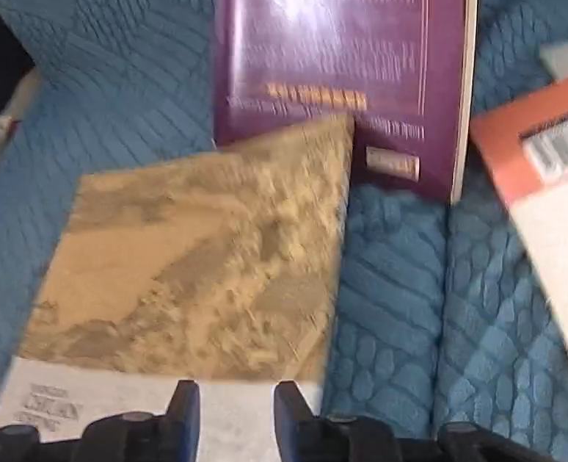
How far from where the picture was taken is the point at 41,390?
25.6cm

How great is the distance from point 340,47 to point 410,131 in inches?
2.04

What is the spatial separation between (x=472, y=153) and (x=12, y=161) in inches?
15.31

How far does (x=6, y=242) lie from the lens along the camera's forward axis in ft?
1.284

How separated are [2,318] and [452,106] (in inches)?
12.53

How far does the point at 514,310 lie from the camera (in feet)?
0.730

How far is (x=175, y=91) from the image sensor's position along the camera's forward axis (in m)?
0.381

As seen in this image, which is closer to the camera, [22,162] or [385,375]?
[385,375]

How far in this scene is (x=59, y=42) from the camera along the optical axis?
0.395m

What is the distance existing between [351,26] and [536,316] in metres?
0.153

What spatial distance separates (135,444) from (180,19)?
33.1 cm

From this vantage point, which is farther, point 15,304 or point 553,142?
point 15,304

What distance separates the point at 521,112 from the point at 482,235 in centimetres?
7.1

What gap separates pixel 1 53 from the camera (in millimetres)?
424

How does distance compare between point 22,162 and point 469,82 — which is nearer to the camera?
point 469,82

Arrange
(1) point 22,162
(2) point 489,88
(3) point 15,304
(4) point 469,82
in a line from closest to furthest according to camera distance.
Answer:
1. (4) point 469,82
2. (2) point 489,88
3. (3) point 15,304
4. (1) point 22,162

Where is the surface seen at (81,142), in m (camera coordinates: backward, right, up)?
(-0.421, -0.164, 0.075)

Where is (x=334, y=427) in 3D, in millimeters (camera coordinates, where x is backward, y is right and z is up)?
(-94, 10, -35)

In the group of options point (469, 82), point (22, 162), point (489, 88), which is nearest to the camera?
point (469, 82)

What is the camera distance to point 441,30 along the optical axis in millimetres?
216

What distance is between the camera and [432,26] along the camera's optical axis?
0.217 meters

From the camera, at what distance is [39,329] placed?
0.932ft

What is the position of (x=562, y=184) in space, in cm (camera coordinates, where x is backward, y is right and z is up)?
(-23.3, 13.2, 2.3)
